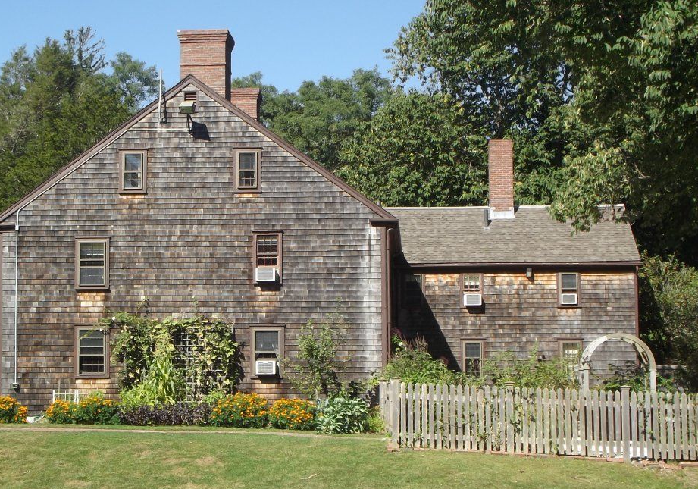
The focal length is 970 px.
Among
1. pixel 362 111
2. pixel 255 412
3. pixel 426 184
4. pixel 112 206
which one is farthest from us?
pixel 362 111

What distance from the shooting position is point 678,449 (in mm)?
18083

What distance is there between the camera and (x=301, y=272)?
26.9 metres

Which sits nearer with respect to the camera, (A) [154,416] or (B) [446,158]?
(A) [154,416]

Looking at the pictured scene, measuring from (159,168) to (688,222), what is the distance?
1614 centimetres

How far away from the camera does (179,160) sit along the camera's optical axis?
27.5 metres

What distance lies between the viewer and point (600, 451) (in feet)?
60.6

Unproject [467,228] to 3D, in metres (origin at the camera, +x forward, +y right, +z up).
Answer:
(34.02, 4.19, 0.56)

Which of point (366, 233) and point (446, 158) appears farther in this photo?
point (446, 158)

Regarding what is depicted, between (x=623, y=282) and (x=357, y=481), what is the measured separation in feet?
58.8

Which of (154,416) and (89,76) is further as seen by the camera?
(89,76)

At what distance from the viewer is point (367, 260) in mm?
26790

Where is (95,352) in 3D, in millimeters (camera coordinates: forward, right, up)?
(26709, -6972, -2967)

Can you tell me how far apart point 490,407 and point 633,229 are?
2838cm

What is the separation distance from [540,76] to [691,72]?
3035 centimetres

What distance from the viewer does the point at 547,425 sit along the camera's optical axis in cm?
1868

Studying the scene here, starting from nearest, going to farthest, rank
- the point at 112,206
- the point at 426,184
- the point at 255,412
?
the point at 255,412 → the point at 112,206 → the point at 426,184

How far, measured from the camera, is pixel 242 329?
26.7 m

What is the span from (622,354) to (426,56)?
23.9 meters

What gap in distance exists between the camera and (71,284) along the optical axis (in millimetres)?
26957

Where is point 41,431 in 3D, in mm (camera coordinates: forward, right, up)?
(21204, -6737, -4100)

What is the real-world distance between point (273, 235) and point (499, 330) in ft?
29.5

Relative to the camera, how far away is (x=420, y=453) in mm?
18614
